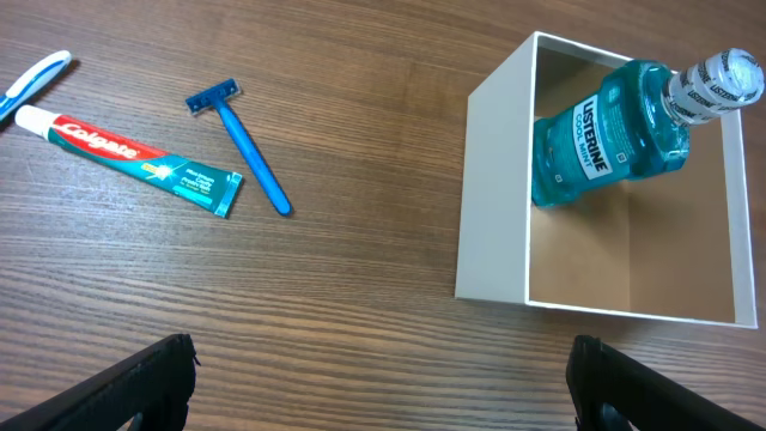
The gripper, to aim squarely at the toothbrush seen at 41,73, must move in the image up.
To point right at the Listerine bottle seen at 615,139, I need to shift 0.15 m to the right and 0.01 m up.
For the fingertips to be even with the Listerine bottle, the arm must advance 0.18 m.
The fingertips would come level with the toothpaste tube after a forward move of 0.19 m.
Relative to where the gripper currently aims, the blue razor seen at 211,99 lies 0.13 m to the left and 0.02 m up.
